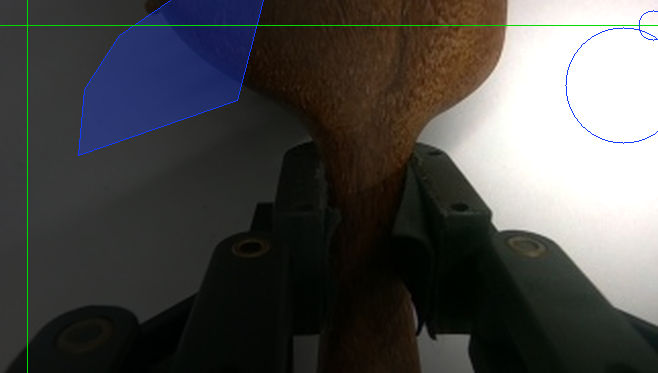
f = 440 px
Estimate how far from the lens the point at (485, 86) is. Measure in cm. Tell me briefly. The depth is 14.0 cm.
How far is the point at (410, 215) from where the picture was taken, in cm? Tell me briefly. It's about 8.6 cm away.
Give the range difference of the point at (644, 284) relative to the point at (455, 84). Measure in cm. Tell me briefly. My estimate is 6.1 cm.
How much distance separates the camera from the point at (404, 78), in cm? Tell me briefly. It's 9.1 cm away.
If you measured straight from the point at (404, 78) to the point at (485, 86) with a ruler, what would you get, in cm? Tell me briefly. About 6.0 cm.
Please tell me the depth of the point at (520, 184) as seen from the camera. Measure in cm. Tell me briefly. Maybe 14.3 cm.
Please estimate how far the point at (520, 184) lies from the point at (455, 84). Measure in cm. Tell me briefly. My estimate is 6.3 cm.
